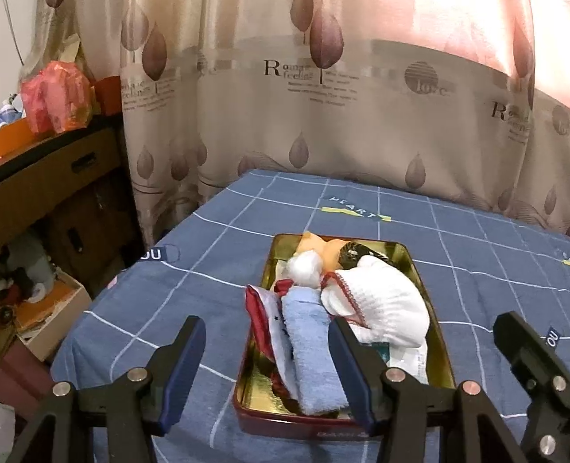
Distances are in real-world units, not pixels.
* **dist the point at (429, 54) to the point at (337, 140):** 30.7 cm.
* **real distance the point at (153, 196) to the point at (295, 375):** 67.1 cm.
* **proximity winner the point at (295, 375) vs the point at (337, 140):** The point at (295, 375).
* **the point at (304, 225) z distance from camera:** 47.0 cm.
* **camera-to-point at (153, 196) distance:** 69.5 cm.
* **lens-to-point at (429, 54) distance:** 43.5 cm.
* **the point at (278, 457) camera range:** 15.9 cm.
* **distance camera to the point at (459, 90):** 45.3 cm.
